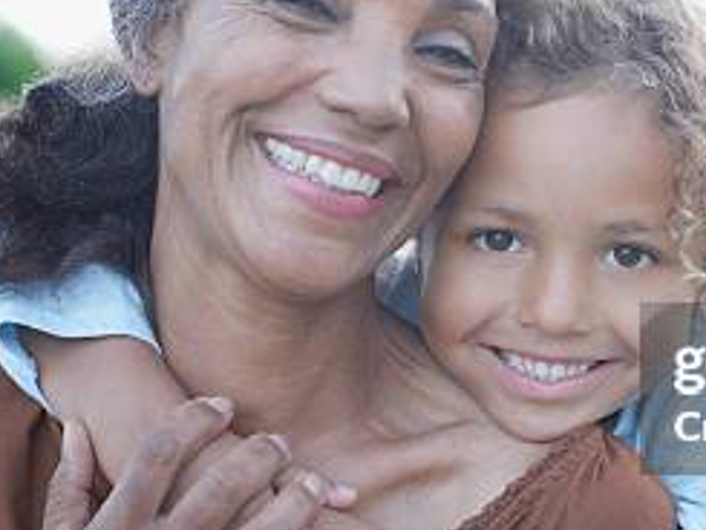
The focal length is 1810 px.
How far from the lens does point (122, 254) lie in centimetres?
277

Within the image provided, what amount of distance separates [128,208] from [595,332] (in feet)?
2.44

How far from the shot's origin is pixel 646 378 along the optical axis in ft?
9.07

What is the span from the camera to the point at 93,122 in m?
2.82

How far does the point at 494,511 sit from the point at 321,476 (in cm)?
25

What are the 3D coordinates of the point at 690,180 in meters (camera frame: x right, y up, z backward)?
(0.52, 0.13, -2.75)

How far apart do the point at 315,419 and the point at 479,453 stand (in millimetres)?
250

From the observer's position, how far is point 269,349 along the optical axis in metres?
2.66

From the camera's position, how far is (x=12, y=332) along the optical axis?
2617 millimetres

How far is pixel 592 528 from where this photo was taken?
252cm

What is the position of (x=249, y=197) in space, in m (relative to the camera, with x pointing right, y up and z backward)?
(-0.14, 0.09, -2.48)

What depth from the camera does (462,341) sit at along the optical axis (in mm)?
2787

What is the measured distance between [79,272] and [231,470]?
50 cm

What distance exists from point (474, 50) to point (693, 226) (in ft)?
1.49

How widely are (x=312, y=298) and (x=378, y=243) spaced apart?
0.12 m

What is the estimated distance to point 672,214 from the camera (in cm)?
275

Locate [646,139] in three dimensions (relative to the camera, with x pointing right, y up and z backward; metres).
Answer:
(0.45, 0.19, -2.74)

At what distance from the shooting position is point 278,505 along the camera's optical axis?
7.69ft
